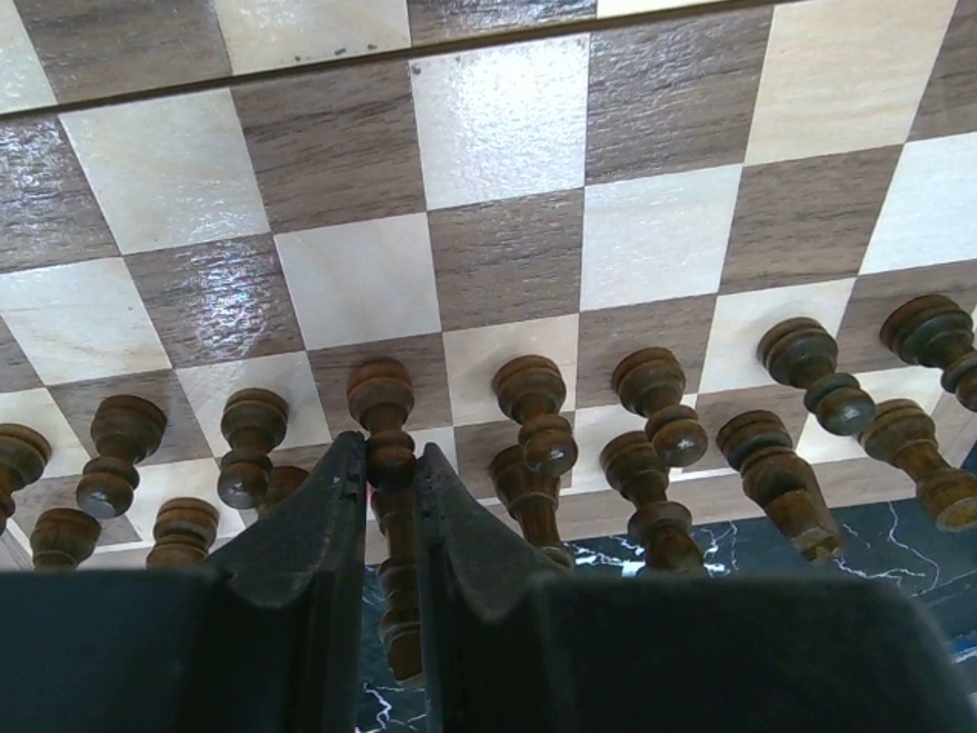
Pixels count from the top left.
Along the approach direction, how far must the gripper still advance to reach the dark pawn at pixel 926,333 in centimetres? 1.7 cm.
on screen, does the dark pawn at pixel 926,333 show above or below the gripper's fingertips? Above.
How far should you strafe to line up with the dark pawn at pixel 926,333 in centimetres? Right 11.9 cm.
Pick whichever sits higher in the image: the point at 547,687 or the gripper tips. The gripper tips.
